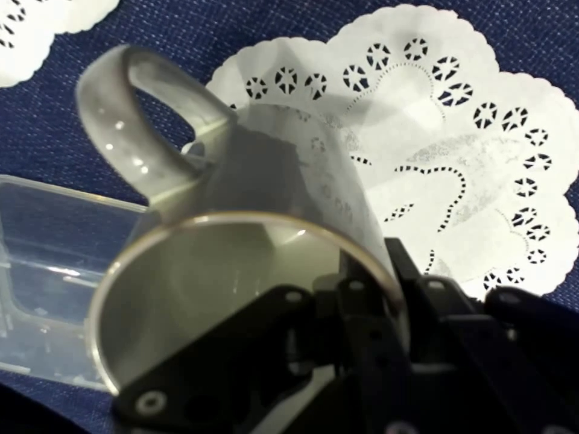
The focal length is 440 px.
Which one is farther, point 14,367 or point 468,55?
point 14,367

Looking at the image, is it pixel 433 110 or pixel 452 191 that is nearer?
pixel 433 110

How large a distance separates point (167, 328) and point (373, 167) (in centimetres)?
14.7

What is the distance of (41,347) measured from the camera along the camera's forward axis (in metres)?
0.27

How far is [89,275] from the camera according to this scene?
0.781 ft

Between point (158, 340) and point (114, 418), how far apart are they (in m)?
0.07

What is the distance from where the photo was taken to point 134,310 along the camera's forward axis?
5.56 inches

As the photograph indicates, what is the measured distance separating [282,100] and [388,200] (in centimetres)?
8.5

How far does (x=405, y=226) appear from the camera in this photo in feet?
0.88

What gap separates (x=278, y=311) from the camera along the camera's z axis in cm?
11.3

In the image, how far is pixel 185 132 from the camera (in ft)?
0.82

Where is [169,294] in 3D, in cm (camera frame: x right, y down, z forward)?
(-4.3, 2.8, 15.9)

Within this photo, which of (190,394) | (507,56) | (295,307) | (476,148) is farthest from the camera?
(476,148)

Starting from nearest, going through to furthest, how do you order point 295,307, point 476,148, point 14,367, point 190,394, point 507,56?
point 190,394
point 295,307
point 507,56
point 476,148
point 14,367

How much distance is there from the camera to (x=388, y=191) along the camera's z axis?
0.26 m

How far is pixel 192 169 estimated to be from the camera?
0.12 metres

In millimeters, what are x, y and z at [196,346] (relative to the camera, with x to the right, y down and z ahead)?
(-21, 29, 100)

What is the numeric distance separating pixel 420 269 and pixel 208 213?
0.21 metres

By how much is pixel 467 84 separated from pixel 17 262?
25.2 centimetres

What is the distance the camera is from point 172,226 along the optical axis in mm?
108

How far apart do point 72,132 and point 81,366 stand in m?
0.14

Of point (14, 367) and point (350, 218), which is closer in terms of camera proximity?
point (350, 218)

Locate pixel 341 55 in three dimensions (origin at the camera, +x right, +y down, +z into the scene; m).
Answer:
(0.026, -0.080, 0.220)
